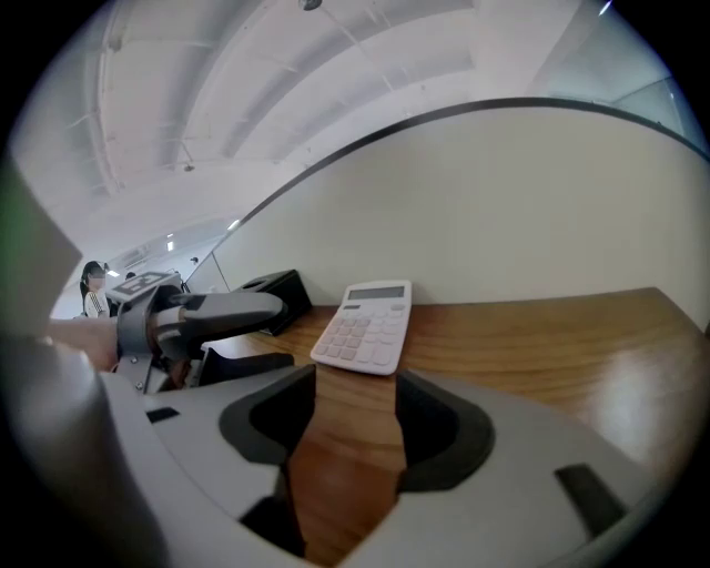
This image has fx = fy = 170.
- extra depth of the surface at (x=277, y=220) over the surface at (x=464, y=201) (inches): 6.2
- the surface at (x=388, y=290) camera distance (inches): 10.3
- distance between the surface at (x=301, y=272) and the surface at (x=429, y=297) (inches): 10.6
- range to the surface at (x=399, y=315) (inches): 8.4
